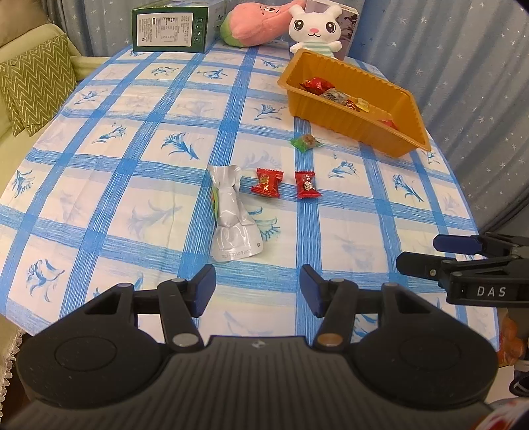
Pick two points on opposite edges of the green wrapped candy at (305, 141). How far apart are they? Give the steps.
Real size ≈ 3.4 cm
Endpoints: (294, 147), (314, 137)
Size in the image = √((314 − 294)² + (147 − 137)²) = 22 px
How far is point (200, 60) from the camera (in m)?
0.486
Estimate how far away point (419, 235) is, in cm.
29.9
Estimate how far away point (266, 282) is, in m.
0.236
